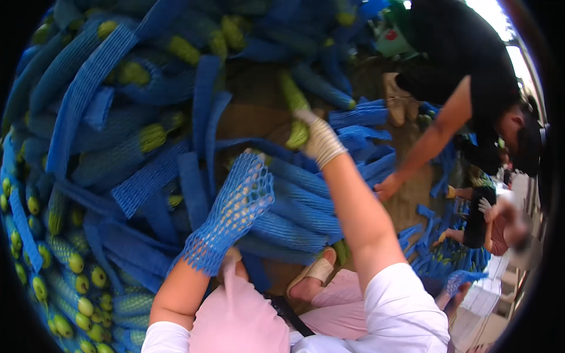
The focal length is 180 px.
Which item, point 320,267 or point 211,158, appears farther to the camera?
point 320,267

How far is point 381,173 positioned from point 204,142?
0.587 metres

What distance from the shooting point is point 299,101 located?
1.268ft

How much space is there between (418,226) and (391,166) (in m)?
0.506

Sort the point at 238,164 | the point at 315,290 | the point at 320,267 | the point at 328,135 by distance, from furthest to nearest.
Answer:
1. the point at 320,267
2. the point at 315,290
3. the point at 328,135
4. the point at 238,164

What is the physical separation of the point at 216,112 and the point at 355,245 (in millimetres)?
377

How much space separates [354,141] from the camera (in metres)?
0.517

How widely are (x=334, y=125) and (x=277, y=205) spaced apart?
31.7cm

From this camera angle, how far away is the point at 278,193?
0.441 m

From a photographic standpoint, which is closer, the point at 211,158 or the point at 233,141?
the point at 211,158

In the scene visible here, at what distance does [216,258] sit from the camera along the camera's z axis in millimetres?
261

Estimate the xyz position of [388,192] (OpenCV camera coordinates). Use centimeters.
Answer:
(39.3, 6.2, 59.0)

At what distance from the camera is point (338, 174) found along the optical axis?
327mm

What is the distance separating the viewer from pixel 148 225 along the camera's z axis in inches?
12.55

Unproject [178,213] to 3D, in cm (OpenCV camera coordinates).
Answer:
(-24.1, 8.9, 37.0)

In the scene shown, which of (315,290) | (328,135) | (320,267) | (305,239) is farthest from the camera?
(320,267)

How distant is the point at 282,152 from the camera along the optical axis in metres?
0.503

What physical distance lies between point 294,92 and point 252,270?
1.692ft

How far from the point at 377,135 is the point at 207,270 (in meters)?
0.637

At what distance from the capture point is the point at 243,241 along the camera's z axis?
1.435 ft

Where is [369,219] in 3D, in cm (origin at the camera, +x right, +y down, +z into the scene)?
(14.8, 7.3, 27.9)

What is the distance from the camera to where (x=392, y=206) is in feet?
2.317
